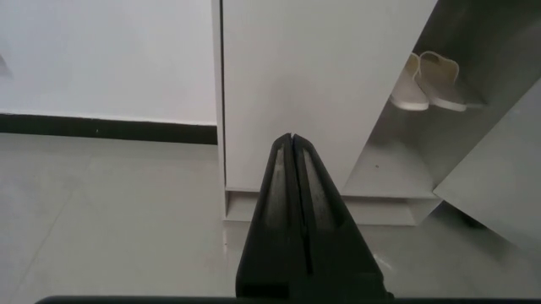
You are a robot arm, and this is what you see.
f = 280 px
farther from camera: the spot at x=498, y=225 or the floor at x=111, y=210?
The farther one is the floor at x=111, y=210.

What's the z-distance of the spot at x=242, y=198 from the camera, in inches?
Somewhere near 25.6 inches.

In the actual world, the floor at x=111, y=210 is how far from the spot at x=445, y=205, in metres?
They're about 0.838 metres apart.

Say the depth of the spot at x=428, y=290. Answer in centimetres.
Close to 59.6 centimetres.

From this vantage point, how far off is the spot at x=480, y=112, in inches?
Looks like 19.6 inches.

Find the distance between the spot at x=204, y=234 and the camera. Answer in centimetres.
Looks like 61.6 centimetres.

